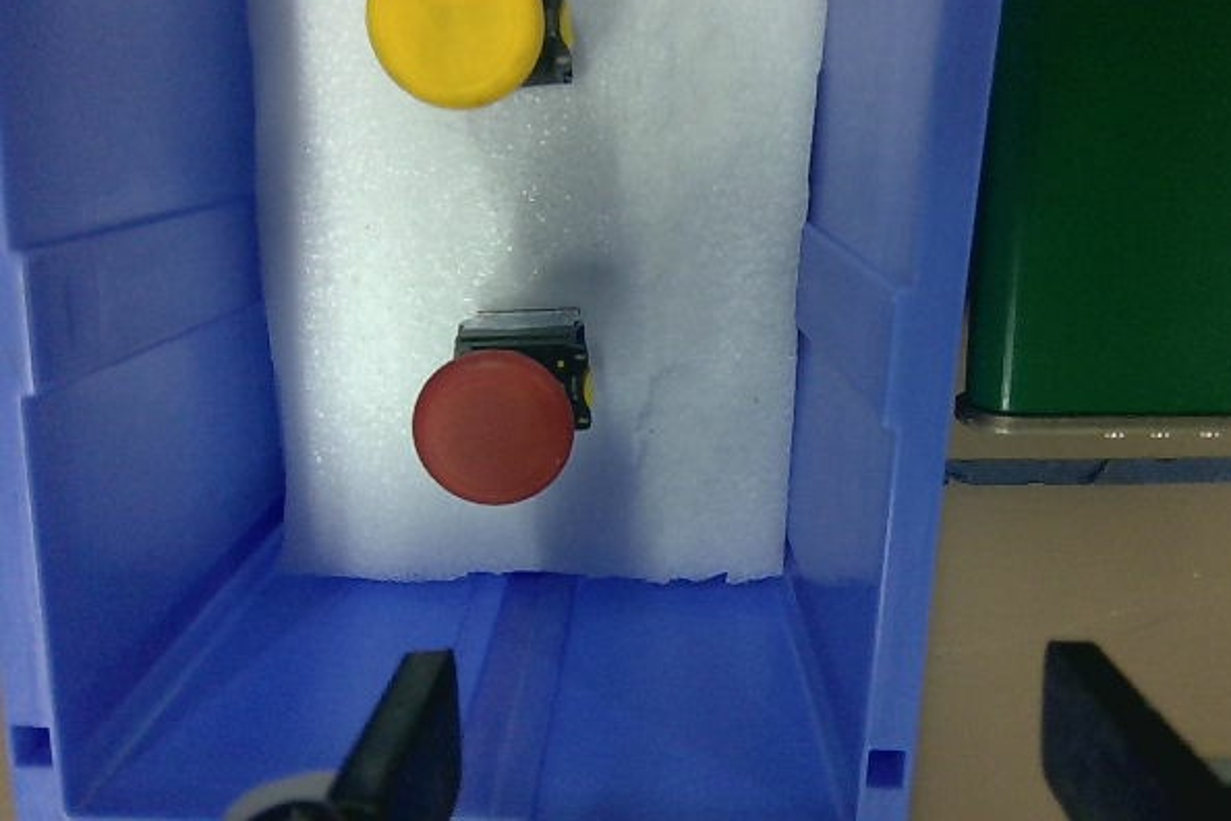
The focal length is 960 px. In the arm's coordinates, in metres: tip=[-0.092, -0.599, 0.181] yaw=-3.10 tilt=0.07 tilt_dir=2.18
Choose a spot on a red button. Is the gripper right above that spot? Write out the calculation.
Red button: pixel (494, 421)
Going straight down, the gripper lands at: (694, 428)
Gap right in the image ≈ -0.051 m
Gap up in the image ≈ 0.024 m
Image right, in the arm's axes = (cos(yaw), sin(yaw)) = (cos(-3.10), sin(-3.10)) = (-0.999, -0.042)
Image up, in the arm's axes = (-sin(yaw), cos(yaw)) = (0.042, -0.999)
Move = gap right × image right + gap up × image up = -0.051 × (-0.999, -0.042) + 0.024 × (0.042, -0.999) = (0.052, -0.022) m
Goal = tip + move = (-0.092, -0.599) + (0.052, -0.022) = (-0.040, -0.621) m
Distance to move = √(0.052² + (-0.022)²) = 0.056 m
Lined up (within 0.02 m)? 0.056 ≥ 0.02, so no
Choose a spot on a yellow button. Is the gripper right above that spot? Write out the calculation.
Yellow button: pixel (452, 1)
Going straight down, the gripper lands at: (694, 428)
Gap right in the image ≈ -0.054 m
Gap up in the image ≈ 0.119 m
Image right, in the arm's axes = (cos(yaw), sin(yaw)) = (cos(-3.10), sin(-3.10)) = (-0.999, -0.042)
Image up, in the arm's axes = (-sin(yaw), cos(yaw)) = (0.042, -0.999)
Move = gap right × image right + gap up × image up = -0.054 × (-0.999, -0.042) + 0.119 × (0.042, -0.999) = (0.059, -0.117) m
Goal = tip + move = (-0.092, -0.599) + (0.059, -0.117) = (-0.033, -0.716) m
Distance to move = √(0.059² + (-0.117)²) = 0.131 m
Lined up (within 0.02 m)? 0.131 ≥ 0.02, so no
